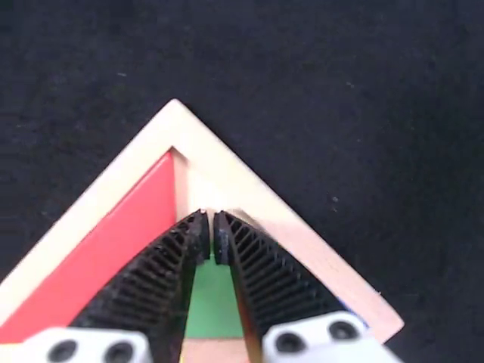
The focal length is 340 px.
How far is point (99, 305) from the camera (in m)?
0.086
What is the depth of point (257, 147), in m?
0.121
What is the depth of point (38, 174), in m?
0.117
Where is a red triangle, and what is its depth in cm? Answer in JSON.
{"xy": [145, 213], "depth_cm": 12.0}
